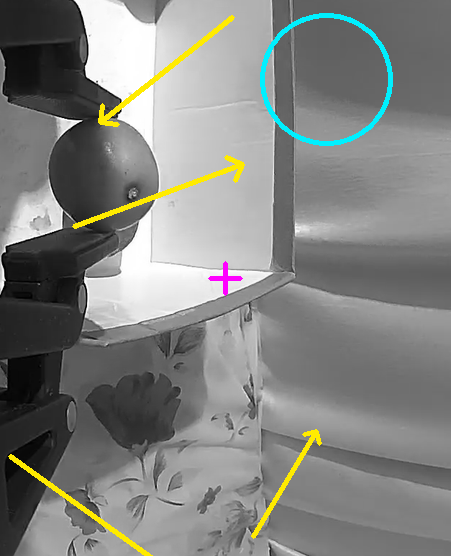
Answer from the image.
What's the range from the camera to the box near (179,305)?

Around 25 cm

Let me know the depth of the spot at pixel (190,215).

Around 35 cm

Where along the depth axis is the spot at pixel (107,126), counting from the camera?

Around 13 cm

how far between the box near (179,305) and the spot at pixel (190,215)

Around 11 cm

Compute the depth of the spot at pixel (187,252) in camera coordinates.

Around 35 cm

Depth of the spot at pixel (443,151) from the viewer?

Around 35 cm

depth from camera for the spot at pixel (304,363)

Around 46 cm

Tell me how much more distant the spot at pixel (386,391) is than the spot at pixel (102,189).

Around 29 cm

